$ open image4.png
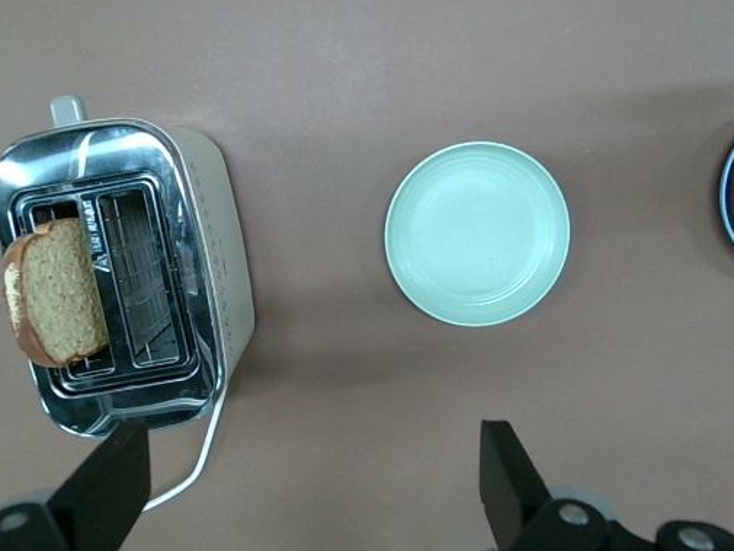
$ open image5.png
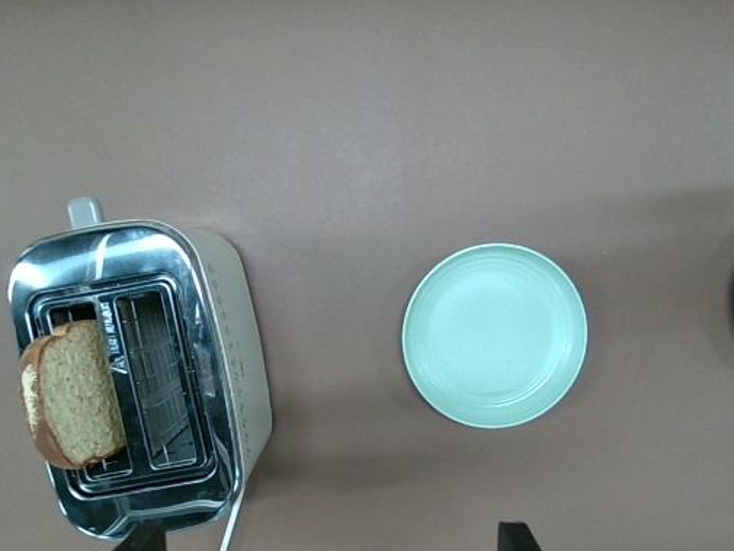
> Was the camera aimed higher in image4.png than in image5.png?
no
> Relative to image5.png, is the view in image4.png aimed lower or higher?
lower
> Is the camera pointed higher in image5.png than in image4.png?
yes
